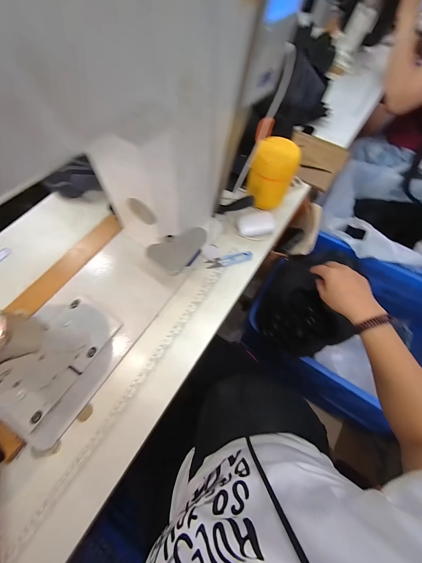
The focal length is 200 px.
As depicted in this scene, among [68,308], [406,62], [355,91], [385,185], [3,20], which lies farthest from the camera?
[385,185]

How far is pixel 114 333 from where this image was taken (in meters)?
0.37

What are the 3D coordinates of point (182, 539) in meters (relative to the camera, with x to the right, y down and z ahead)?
(-0.028, 0.254, 0.202)

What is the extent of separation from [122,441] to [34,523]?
0.14 metres

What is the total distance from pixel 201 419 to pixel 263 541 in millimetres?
260

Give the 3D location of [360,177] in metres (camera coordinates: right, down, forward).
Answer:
(0.607, -0.421, 0.834)

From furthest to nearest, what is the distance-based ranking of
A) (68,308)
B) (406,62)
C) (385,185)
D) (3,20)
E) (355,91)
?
(385,185), (355,91), (406,62), (68,308), (3,20)

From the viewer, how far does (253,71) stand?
0.24 meters

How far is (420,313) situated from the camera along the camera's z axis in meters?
0.70

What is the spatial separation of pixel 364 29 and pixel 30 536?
147.9 centimetres

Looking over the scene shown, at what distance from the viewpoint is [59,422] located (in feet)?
1.05

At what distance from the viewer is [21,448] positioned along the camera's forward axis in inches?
12.09

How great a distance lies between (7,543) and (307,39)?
1.33 m

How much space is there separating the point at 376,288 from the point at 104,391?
0.99 metres

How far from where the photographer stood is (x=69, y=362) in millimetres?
335

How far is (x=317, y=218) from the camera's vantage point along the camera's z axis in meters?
0.49

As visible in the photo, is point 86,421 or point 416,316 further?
point 416,316

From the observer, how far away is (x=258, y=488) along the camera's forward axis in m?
0.21

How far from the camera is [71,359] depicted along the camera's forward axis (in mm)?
336

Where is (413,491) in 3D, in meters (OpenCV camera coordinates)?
(0.164, 0.170, 0.166)

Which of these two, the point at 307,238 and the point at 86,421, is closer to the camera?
the point at 86,421
